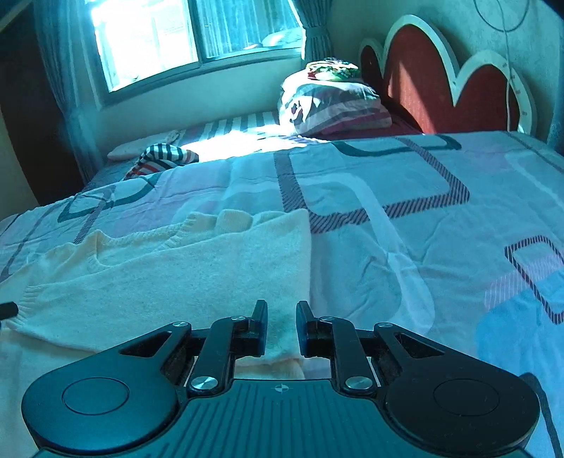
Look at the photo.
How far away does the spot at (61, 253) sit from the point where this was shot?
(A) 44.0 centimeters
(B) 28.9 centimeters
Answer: B
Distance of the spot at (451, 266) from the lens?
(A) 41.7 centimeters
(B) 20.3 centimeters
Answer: B
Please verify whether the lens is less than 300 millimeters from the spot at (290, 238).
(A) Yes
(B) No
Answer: A
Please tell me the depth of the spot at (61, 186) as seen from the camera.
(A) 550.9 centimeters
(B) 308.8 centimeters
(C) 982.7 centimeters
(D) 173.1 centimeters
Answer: D
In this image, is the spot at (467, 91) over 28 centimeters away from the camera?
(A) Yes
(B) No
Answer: A
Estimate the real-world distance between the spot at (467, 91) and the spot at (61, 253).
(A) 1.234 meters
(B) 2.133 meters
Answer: A
